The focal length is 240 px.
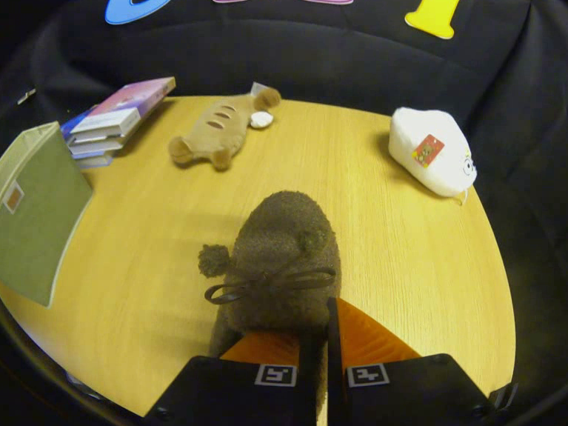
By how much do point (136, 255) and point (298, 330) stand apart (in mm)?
269

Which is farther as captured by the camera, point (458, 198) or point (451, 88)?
point (451, 88)

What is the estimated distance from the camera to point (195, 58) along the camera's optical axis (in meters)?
0.506

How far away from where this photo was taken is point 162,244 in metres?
0.294

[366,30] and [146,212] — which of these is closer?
[146,212]

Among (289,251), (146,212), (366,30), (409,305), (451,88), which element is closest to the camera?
(289,251)

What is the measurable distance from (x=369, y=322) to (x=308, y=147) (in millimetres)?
373

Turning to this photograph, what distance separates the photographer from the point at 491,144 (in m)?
0.507

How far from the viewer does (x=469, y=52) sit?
0.354 m

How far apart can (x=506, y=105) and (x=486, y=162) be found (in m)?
0.227

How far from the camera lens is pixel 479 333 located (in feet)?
0.660

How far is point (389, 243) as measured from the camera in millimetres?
298

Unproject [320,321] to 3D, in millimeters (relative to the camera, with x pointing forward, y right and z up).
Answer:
(120, 18, -68)

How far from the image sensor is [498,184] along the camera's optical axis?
51.0 cm

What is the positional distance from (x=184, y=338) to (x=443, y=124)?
471 mm

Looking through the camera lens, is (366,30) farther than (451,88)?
No

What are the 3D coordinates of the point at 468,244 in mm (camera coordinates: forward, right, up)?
(289, 276, -58)

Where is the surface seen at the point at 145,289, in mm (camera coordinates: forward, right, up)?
(253, -176, -107)

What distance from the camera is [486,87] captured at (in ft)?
1.408

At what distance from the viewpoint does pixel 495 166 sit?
0.510 metres

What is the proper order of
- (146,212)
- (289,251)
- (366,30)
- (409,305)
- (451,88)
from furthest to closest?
(451,88)
(366,30)
(146,212)
(409,305)
(289,251)

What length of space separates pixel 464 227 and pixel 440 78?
49.1cm

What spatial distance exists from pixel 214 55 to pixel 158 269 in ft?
1.969
